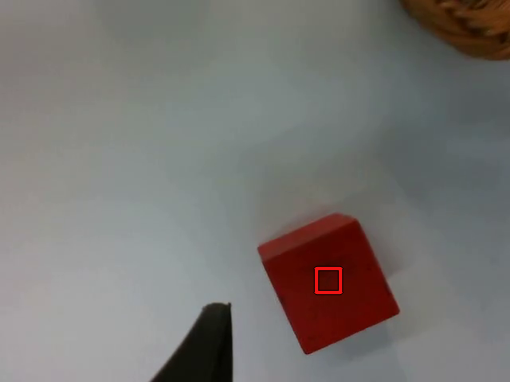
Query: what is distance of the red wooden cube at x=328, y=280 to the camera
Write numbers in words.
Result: Twenty-two centimetres.
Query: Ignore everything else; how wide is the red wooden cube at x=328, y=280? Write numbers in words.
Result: Five centimetres.
